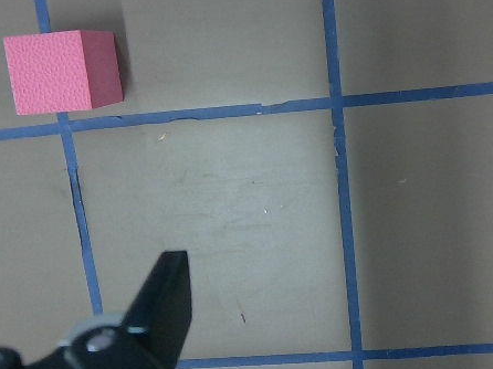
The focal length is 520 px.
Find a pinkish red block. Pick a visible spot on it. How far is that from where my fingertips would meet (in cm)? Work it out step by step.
Where the fingertips would meet: at (344, 258), depth ≈ 15.9 cm
Pinkish red block: at (61, 71), depth ≈ 38.1 cm
Forward = object depth − fingertip depth = 38.1 − 15.9 = 22.2 cm
Right of the fingertips ≈ -19.3 cm
Down from the fingertips ≈ -8.4 cm
Distance = √(forward² + right² + down²) = √(22.2² + (-19.3)² + (-8.4)²) = 30.6 cm
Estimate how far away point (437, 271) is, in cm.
45.9
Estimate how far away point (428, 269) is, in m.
0.459
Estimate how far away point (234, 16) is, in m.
0.426
